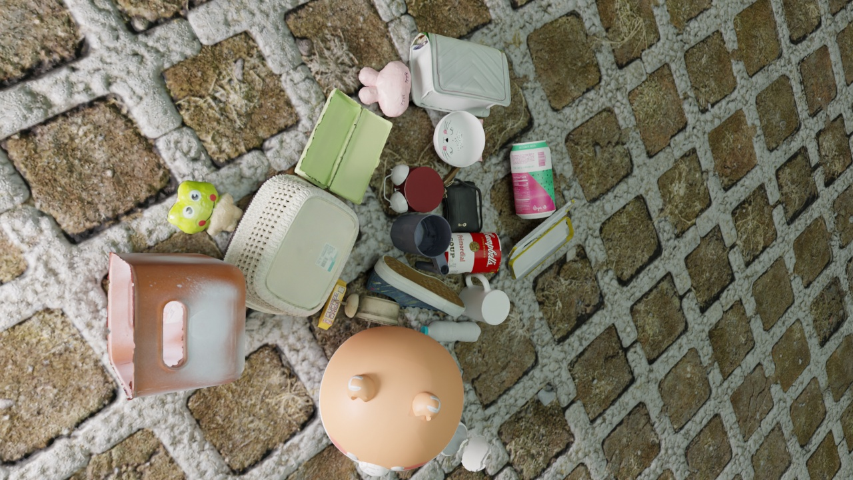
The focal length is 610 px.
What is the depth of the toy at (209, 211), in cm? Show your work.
Endpoints: (167, 213), (243, 213)
Real size ≈ 12.7 cm
Apparent size = 243 - 167 = 76 px
Depth = focal length · real size / apparent size = 610 · 12.7 / 76 = 101.9 cm
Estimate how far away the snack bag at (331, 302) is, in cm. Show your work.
Endpoints: (342, 280), (321, 329)
Real size ≈ 10.2 cm
Apparent size = √((342 - 321)² + (329 - 280)²) = 53 px
Depth = focal length · real size / apparent size = 610 · 10.2 / 53 = 117.4 cm
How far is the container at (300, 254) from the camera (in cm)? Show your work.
Endpoints: (321, 188), (258, 311)
Real size ≈ 23.9 cm
Apparent size = √((321 - 258)² + (311 - 188)²) = 138 px
Depth = focal length · real size / apparent size = 610 · 23.9 / 138 = 105.6 cm
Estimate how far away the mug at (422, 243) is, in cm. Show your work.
Endpoints: (390, 236), (451, 236)
Real size ≈ 12.1 cm
Apparent size = 451 - 390 = 61 px
Depth = focal length · real size / apparent size = 610 · 12.1 / 61 = 121.0 cm
